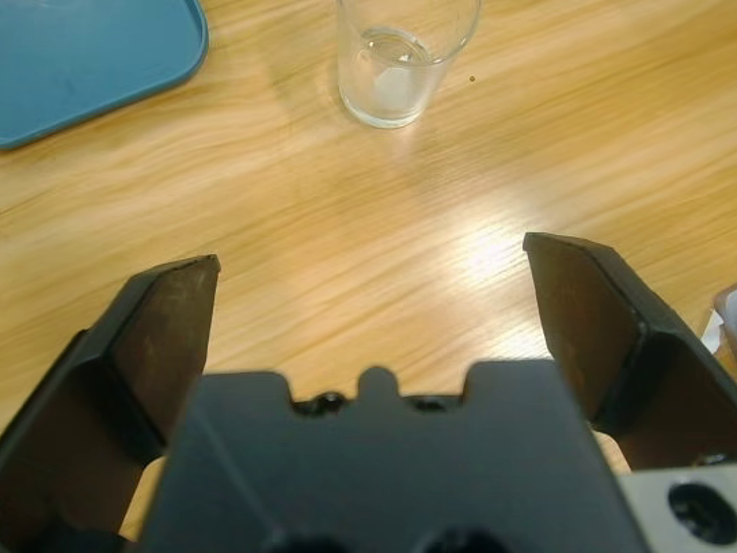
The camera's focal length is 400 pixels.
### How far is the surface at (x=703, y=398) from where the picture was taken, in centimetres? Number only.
6.5

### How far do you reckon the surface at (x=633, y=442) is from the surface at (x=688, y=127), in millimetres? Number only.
325

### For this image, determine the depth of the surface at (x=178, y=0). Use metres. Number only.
0.268

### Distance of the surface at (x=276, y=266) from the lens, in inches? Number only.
10.6

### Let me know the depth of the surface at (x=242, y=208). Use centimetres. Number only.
26.8

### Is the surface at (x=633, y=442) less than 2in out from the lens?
No

